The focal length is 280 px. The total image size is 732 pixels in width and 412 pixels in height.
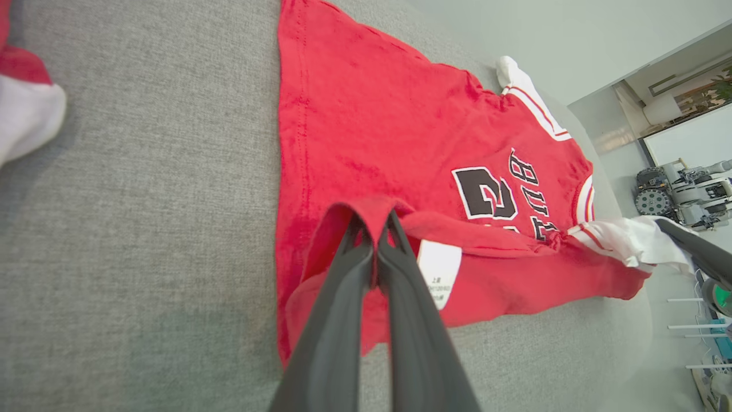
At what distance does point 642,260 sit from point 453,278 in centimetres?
23.4

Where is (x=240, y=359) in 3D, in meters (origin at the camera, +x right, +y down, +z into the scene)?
(-0.054, 0.070, 0.118)

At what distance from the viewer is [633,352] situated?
374 millimetres

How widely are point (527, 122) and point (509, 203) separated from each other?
0.130 m

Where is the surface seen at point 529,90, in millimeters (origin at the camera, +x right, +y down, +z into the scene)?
(205, -133, 343)

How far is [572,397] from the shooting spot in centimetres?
25.8

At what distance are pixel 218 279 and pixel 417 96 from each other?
19.7cm

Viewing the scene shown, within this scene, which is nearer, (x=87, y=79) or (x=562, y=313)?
(x=87, y=79)

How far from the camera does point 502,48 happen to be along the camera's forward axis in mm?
743

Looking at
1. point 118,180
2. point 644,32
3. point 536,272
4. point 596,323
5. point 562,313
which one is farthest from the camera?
point 644,32

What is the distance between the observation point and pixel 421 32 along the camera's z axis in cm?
29.5

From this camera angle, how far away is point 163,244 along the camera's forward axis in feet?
0.373

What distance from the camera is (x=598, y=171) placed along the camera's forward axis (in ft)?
1.646

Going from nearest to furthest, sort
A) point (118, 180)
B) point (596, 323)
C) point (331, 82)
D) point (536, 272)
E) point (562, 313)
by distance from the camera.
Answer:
point (118, 180)
point (331, 82)
point (536, 272)
point (562, 313)
point (596, 323)

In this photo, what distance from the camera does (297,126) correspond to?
15.9 centimetres

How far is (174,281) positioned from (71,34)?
121 millimetres

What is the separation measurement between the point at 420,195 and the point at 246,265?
0.119 meters

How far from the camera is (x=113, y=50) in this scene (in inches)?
4.89

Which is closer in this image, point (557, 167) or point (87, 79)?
point (87, 79)

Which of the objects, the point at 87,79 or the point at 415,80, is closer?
the point at 87,79

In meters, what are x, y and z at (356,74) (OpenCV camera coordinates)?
(-0.007, -0.092, 0.206)

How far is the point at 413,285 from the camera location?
0.069 meters

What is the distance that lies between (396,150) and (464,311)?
118 mm
